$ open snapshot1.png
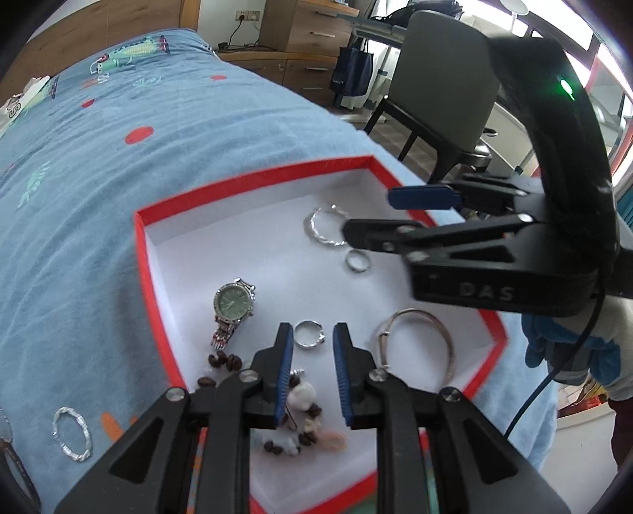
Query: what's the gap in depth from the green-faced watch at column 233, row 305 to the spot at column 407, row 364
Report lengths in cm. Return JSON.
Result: {"value_cm": 2.1}
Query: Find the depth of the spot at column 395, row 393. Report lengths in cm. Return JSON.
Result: {"value_cm": 6.5}
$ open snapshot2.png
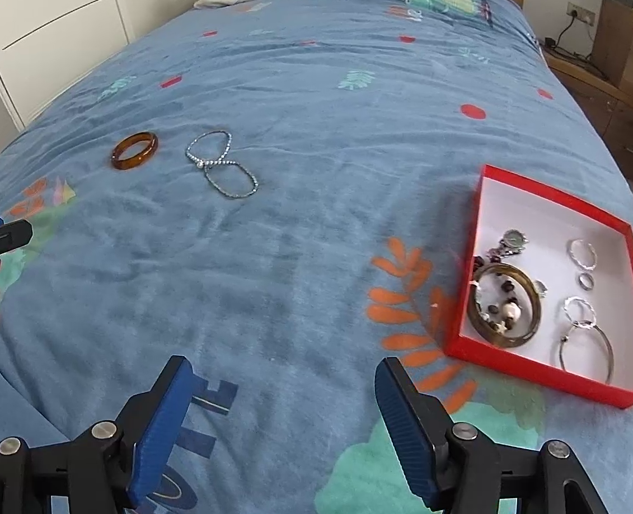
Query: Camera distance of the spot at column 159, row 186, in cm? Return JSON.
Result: {"value_cm": 37.8}
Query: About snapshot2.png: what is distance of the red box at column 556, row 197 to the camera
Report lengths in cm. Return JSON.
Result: {"value_cm": 30.5}
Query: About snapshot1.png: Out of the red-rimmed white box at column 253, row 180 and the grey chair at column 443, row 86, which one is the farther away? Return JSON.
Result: {"value": "grey chair"}
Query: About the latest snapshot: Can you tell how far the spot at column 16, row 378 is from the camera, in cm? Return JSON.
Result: {"value_cm": 23.3}
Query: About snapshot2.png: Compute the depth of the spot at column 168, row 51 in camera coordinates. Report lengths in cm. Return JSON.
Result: {"value_cm": 73.7}
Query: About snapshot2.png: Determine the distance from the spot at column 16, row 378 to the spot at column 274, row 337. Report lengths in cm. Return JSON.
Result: {"value_cm": 27.6}
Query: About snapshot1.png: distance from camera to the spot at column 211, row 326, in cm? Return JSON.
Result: {"value_cm": 13.8}
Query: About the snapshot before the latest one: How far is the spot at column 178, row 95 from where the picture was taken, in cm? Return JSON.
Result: {"value_cm": 31.4}
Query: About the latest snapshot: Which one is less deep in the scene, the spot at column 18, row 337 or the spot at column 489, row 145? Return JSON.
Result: {"value": "spot at column 18, row 337"}
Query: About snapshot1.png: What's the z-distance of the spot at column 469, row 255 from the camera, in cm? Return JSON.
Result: {"value_cm": 7.9}
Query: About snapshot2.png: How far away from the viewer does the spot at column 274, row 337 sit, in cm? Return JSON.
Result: {"value_cm": 25.8}
